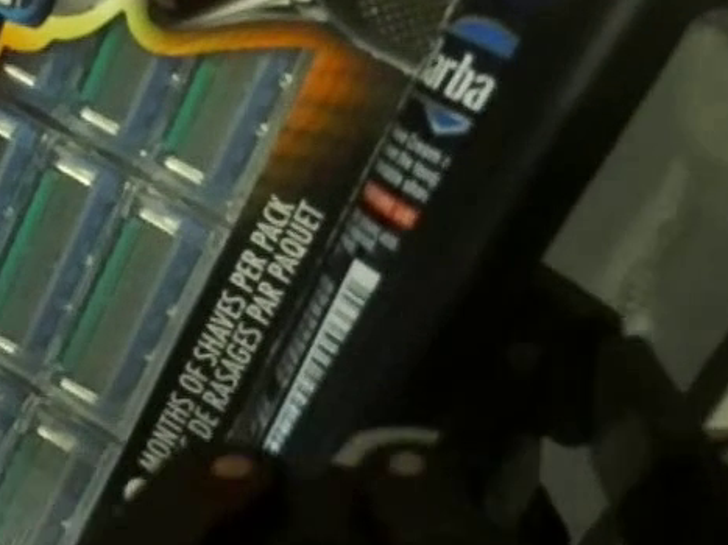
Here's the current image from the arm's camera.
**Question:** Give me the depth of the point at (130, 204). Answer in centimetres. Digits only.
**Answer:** 20.1

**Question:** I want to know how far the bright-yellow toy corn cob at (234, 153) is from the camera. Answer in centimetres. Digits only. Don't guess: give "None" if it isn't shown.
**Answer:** None

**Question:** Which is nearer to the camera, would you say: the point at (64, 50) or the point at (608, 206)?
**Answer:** point at (608, 206)

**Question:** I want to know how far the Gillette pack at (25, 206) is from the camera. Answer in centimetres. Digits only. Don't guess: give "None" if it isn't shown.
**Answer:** 20.7

